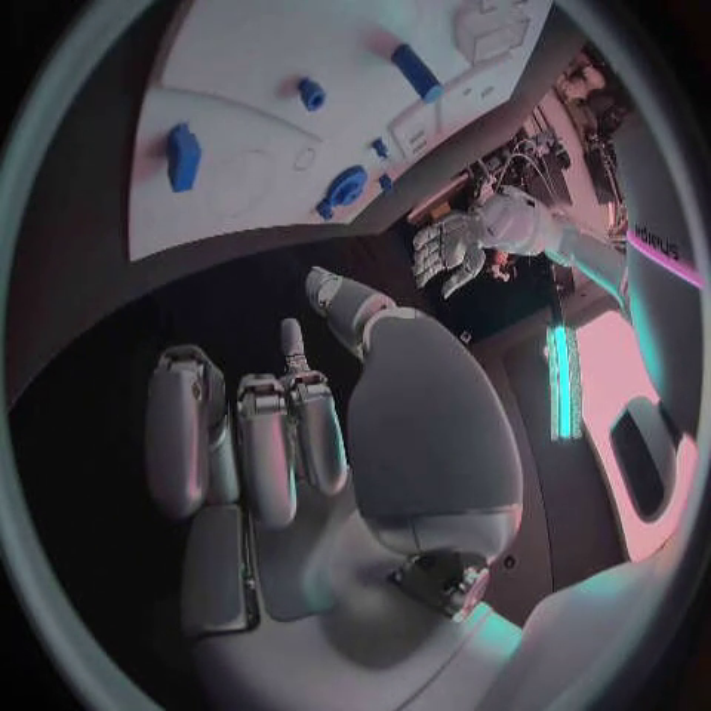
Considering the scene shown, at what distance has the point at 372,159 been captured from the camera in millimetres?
217

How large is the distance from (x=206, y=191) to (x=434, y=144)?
34.6 centimetres

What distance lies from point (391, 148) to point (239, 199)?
20.8 cm

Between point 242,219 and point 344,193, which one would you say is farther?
point 344,193

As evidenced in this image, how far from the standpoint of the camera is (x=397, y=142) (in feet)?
0.65

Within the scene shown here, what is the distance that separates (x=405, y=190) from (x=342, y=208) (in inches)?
8.42

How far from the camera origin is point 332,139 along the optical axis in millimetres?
147

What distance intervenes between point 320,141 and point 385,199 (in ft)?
1.03

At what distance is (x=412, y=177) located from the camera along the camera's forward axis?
1.171ft

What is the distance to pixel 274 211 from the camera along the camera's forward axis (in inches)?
7.75

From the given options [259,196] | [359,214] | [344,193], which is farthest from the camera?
[359,214]

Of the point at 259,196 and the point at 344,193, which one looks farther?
the point at 344,193

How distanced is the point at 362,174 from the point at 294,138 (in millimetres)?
123

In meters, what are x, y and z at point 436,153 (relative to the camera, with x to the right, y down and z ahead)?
(0.170, -0.317, 0.292)

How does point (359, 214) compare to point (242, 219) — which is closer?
point (242, 219)

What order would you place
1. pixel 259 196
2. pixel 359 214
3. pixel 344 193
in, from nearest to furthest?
pixel 259 196 < pixel 344 193 < pixel 359 214

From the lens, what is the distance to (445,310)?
8.447ft

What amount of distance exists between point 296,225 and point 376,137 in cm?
15.0

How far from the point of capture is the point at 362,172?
0.21m

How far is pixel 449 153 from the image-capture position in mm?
319

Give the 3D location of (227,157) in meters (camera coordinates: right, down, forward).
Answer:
(-0.084, -0.109, 0.096)

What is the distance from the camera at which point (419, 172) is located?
0.35 metres

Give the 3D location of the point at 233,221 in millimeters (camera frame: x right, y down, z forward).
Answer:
(-114, -106, 160)
